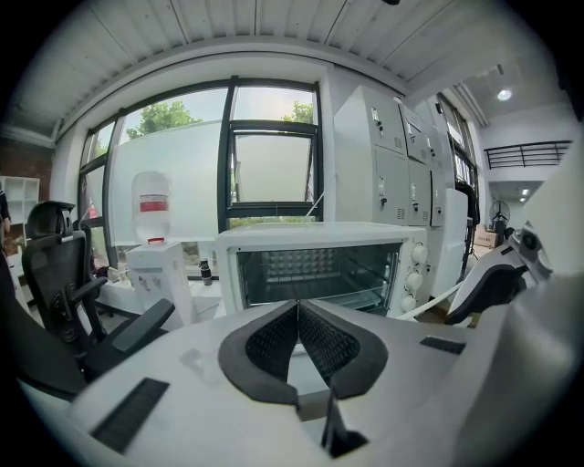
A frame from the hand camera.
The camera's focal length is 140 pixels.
the spot at (399,221) / the open oven @ (320,264) distance - 59.8 cm
range the spot at (265,335) to the spot at (280,113) - 172.9 cm
range to the open oven @ (320,264) - 48.3 cm
viewer distance to the spot at (265,335) - 6.2 cm
3D distance between the spot at (369,142) and the spot at (353,260) - 64.5 cm
the spot at (353,260) depth value - 43.1 cm
the spot at (283,205) depth estimate - 127.1 cm
the spot at (369,142) distance from viewpoint - 61.9 cm
